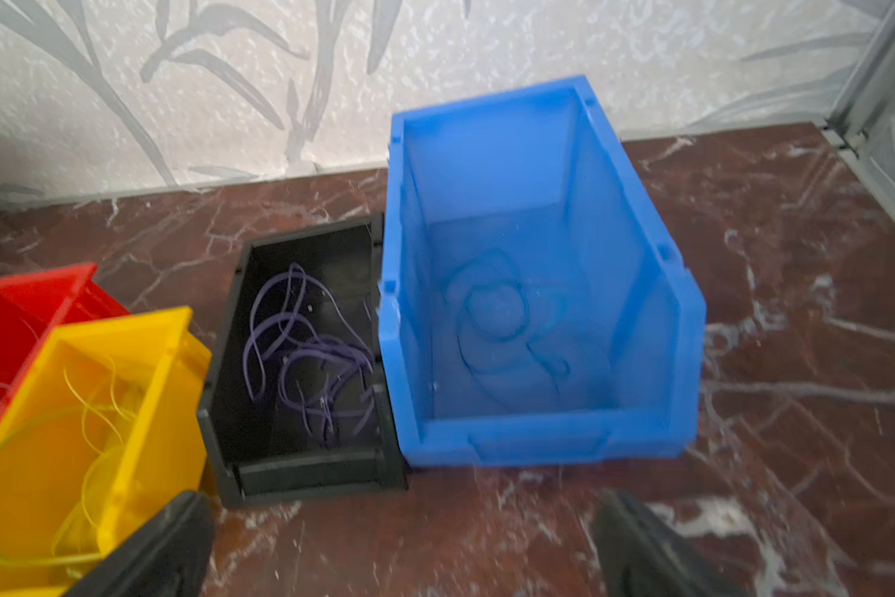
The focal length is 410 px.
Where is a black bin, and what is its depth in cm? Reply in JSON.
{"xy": [271, 464], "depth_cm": 25.4}
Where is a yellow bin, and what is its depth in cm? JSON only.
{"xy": [94, 449], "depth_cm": 32.2}
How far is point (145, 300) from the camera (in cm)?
43.9
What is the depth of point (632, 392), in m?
0.251
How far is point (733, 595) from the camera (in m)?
0.063
